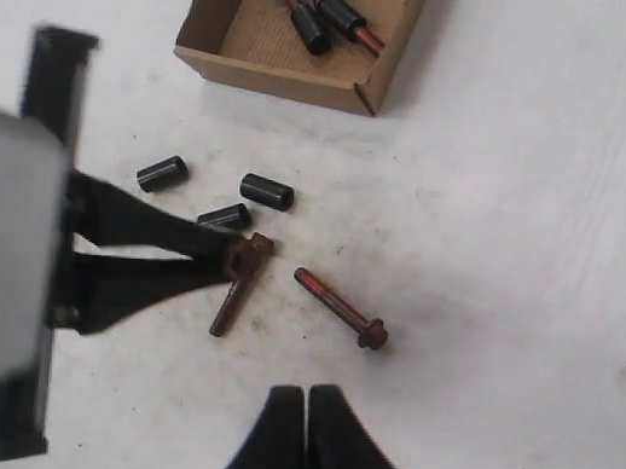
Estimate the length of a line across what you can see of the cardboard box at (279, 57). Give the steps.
Physical size: about 15.9 cm
Endpoints: (179, 57), (400, 57)
Size in the image = 400 - 179 = 221 px
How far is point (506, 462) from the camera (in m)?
0.311
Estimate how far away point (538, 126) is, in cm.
35.3
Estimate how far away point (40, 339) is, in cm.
16.0
